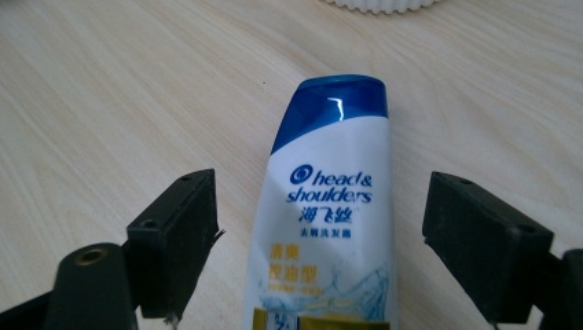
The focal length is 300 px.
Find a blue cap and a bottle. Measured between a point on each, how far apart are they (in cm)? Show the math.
Blue cap: at (333, 99), depth ≈ 12.9 cm
Bottle: at (321, 270), depth ≈ 10.7 cm
Offset across the image ≈ 6.6 cm
Depth offset = 12.9 − 10.7 = 2.2 cm
Straight-line distance = √(offset across the image² + depth offset²) = √(6.6² + 2.2²) = 7.0 cm
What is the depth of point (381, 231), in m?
0.110
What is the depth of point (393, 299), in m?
0.107
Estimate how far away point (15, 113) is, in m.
0.198
